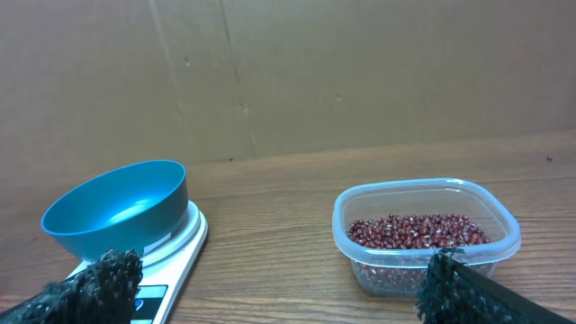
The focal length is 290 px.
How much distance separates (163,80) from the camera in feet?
1.982

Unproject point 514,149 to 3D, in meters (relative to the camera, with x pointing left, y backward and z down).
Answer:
(-0.399, -0.505, -0.019)

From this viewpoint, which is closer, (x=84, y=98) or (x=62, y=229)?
(x=62, y=229)

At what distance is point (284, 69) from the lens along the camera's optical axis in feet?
1.846

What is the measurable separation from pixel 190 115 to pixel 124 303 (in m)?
0.586

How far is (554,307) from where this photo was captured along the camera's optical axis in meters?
0.253

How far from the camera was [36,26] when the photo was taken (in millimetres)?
587

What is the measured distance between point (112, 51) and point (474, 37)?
2.242ft

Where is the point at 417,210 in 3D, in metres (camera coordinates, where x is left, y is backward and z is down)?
(-0.153, -0.339, 0.058)

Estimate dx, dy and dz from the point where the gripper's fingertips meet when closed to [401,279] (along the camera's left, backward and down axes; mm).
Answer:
(-103, -164, 71)

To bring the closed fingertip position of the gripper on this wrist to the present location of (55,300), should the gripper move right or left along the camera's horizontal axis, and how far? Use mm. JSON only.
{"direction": "left", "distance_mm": 49}

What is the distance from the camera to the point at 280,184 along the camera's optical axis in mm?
526

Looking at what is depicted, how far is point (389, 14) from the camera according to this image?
1.629 ft

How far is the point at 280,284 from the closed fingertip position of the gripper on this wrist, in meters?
0.251

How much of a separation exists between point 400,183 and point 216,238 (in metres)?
0.259

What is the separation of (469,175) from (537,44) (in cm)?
26.0

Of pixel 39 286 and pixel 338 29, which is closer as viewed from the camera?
pixel 39 286

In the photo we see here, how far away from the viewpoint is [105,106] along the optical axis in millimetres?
649

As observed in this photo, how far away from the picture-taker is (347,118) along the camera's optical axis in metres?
0.588

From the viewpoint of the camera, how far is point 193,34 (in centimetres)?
55.5

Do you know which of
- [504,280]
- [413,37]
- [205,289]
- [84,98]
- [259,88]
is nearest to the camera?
[504,280]

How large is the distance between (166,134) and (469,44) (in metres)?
0.626

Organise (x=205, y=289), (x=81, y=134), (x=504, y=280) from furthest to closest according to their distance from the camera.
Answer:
(x=81, y=134) > (x=205, y=289) > (x=504, y=280)

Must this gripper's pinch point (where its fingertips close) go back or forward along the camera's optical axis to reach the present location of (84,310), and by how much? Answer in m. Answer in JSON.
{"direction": "back", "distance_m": 0.026}

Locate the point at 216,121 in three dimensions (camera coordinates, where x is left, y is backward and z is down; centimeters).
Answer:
(14.9, -63.1, -8.3)

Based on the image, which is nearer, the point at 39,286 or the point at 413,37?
the point at 39,286

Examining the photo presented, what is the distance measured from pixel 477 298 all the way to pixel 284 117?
55.0 centimetres
